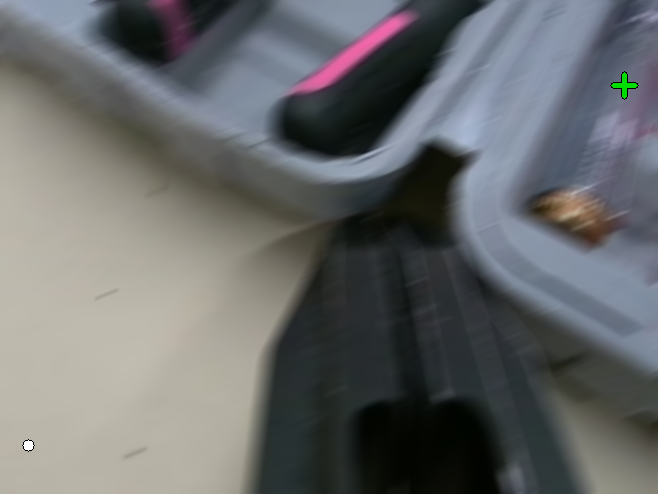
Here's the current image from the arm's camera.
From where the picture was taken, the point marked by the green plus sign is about 10.2 cm away.
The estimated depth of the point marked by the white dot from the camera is 9.0 cm.
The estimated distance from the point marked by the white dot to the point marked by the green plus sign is 12.6 cm.
